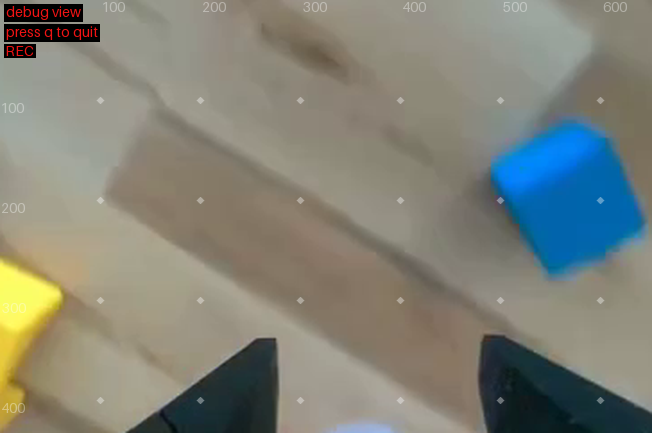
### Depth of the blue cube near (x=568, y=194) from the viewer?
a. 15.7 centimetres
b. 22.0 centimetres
a

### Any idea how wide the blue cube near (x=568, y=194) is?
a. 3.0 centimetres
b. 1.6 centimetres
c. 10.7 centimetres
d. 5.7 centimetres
a

